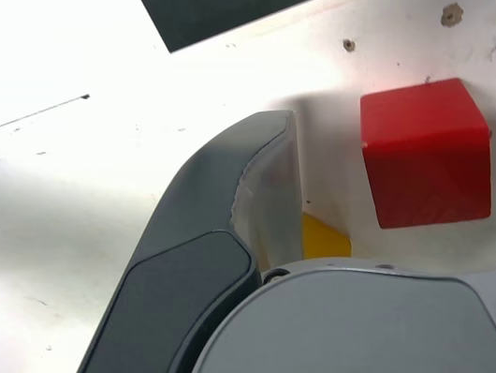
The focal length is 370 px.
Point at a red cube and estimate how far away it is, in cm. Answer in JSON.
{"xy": [425, 131], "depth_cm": 11.8}
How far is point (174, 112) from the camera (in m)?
0.173
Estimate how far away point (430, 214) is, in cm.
13.1
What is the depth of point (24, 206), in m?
0.225
